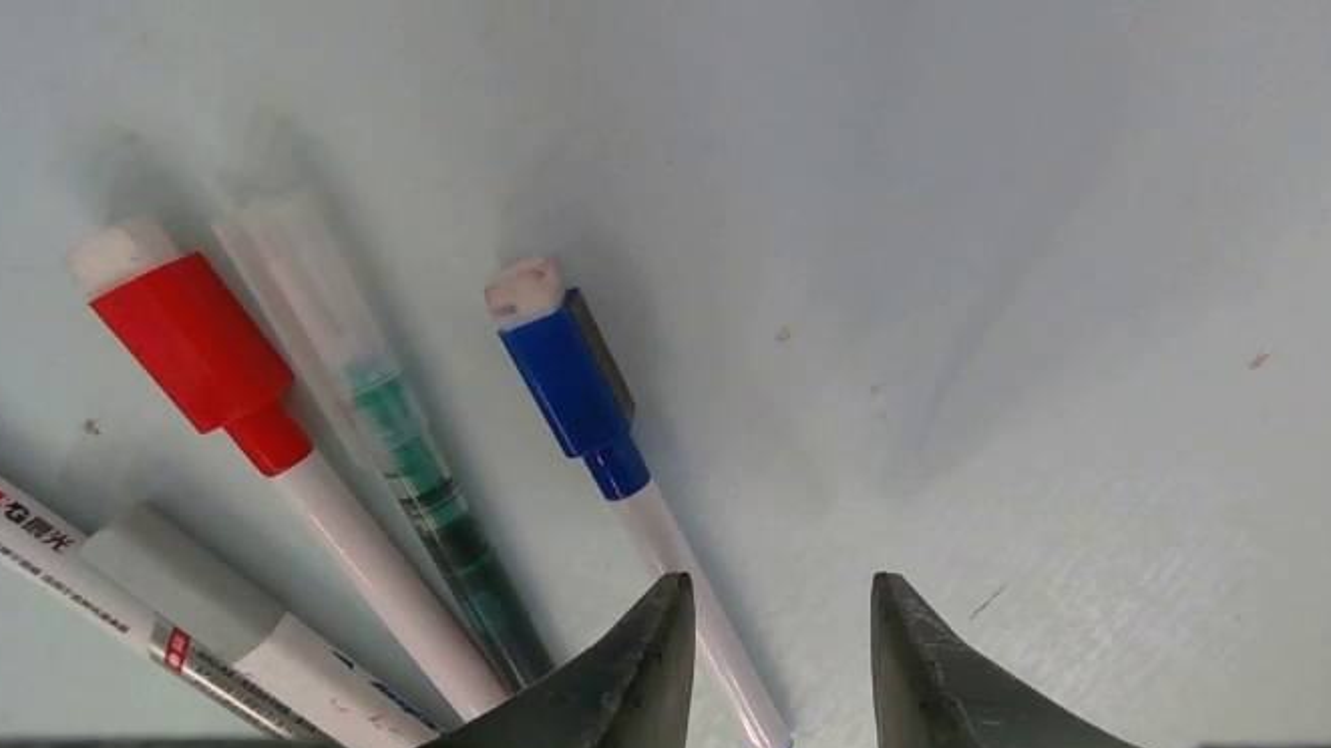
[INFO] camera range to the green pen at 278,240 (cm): 12.5
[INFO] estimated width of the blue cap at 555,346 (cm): 1.2
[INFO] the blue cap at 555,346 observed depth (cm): 12.9
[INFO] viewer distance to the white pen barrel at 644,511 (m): 0.155
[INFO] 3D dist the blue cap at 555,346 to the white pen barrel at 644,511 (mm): 37
